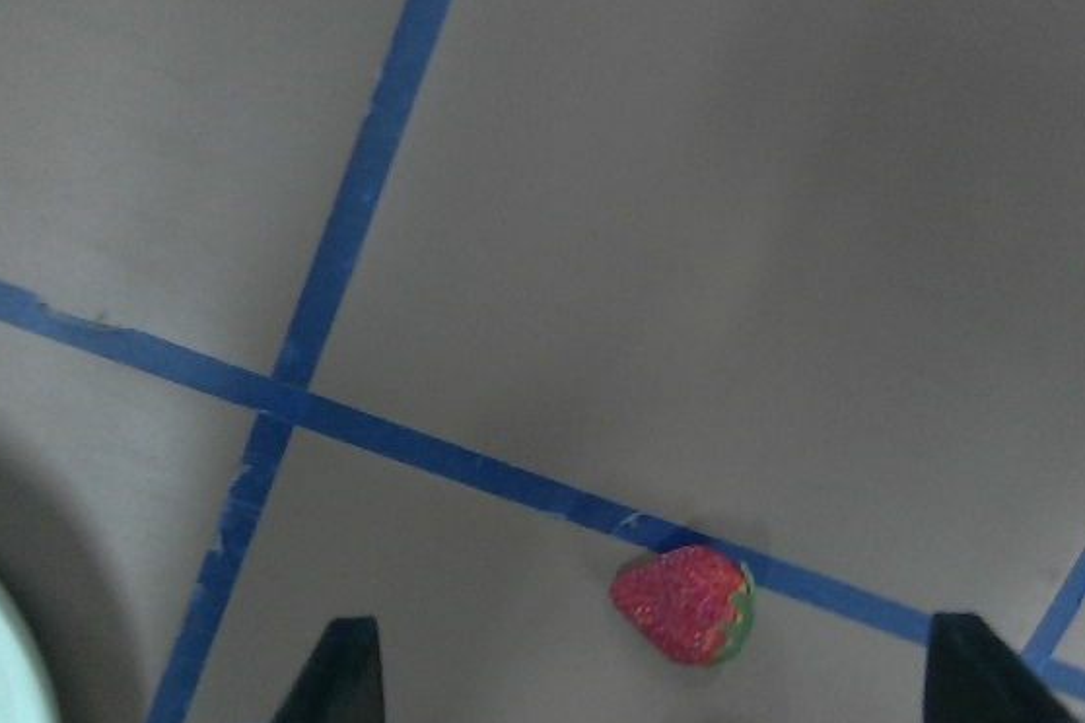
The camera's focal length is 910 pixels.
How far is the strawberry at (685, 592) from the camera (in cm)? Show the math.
True size ≈ 3.2 cm
Edge pixels: (654, 560), (740, 647)
Size in pixels = √((740 − 654)² + (647 − 560)²) = 122 px
Depth = focal length × true size ÷ size in pixels = 910 × 3.2 ÷ 122 = 23.9 cm
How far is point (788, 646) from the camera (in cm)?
27.3
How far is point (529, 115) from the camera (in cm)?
22.4
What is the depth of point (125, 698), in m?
0.254
